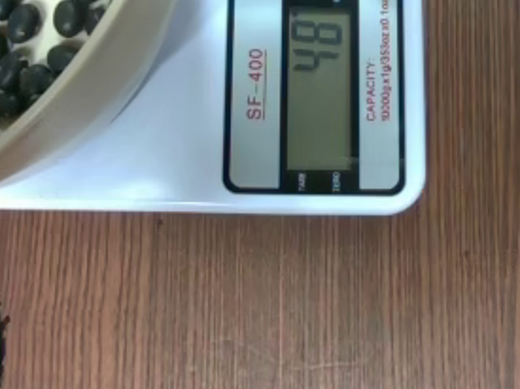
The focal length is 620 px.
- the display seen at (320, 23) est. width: 2.0 centimeters
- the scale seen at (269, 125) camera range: 19.1 centimeters
